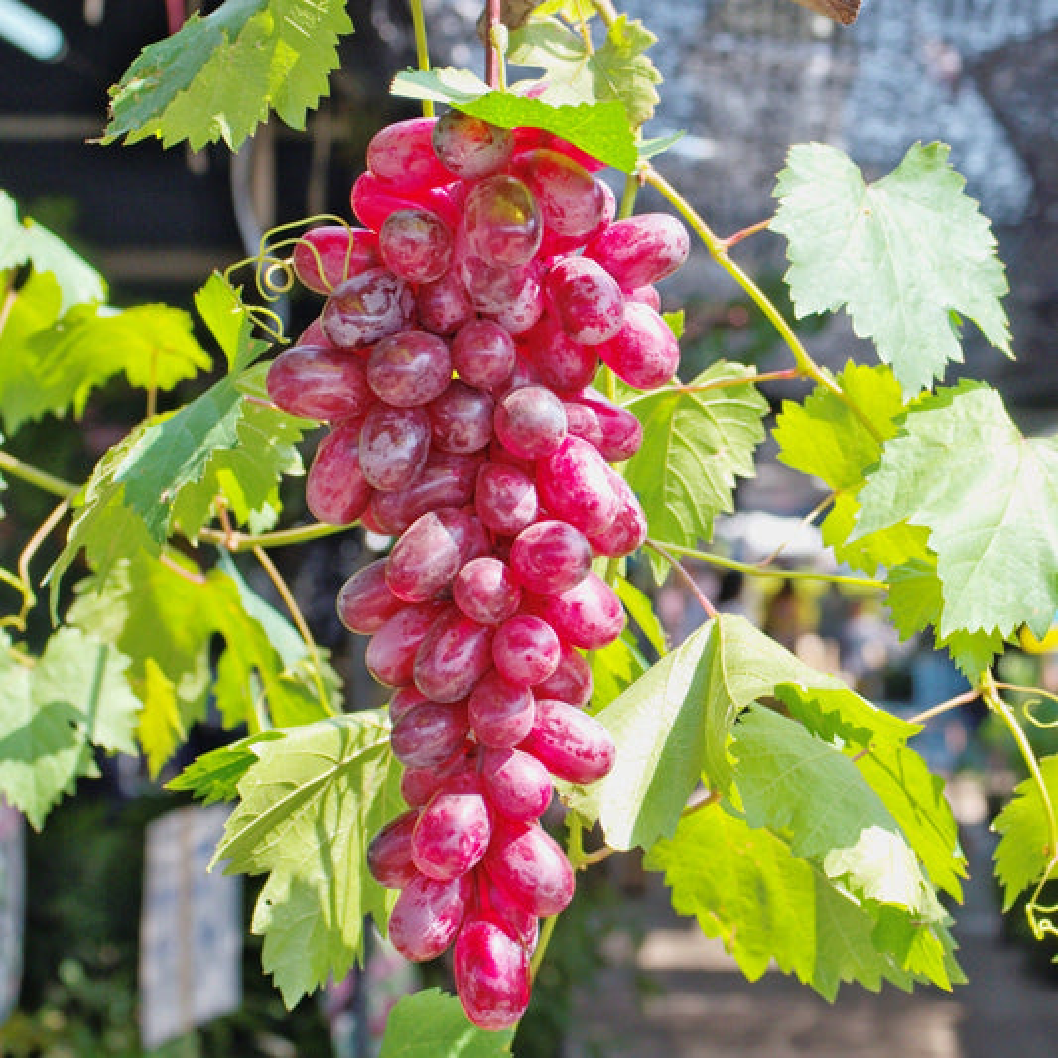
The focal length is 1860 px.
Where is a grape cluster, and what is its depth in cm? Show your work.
Location: (483, 501)
Opposite edges: (475, 120), (483, 1025)
Size in the image = sqrt((483 - 475)^2 + (1025 - 120)^2) = 905 px
Real size ≈ 22.7 cm
Distance = focal length * real size / size in the image = 1860 * 22.7 / 905 = 46.7 cm
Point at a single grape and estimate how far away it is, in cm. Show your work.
Location: (320, 384)
Opposite edges: (268, 372), (376, 397)
Size in the image = sqrt((376 - 268)^2 + (397 - 372)^2) = 111 px
Real size ≈ 2.8 cm
Distance = focal length * real size / size in the image = 1860 * 2.8 / 111 = 46.9 cm
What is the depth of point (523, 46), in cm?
53.6
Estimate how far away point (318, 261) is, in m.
0.485
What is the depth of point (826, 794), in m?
0.508
